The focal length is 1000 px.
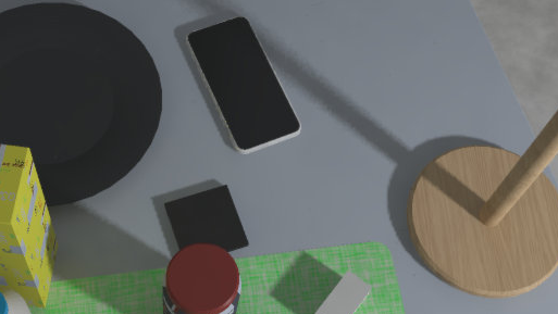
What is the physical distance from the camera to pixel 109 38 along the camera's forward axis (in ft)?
3.292

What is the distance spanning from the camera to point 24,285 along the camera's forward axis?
32.86 inches

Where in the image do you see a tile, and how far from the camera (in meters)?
(207, 220), 0.938 meters

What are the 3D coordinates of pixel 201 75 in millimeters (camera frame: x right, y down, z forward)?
(-78, -82, 1003)

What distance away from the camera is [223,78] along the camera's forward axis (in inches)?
39.42

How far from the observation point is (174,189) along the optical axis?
0.955 m

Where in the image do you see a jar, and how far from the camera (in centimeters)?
(200, 296), 79.4 centimeters

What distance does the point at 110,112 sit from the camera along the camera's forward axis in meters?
0.978

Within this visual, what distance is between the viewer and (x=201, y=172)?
966 millimetres

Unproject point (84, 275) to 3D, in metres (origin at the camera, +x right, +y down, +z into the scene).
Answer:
(-0.179, 0.109, 0.911)

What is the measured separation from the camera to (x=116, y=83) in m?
0.989

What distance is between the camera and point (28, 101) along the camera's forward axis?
974 mm
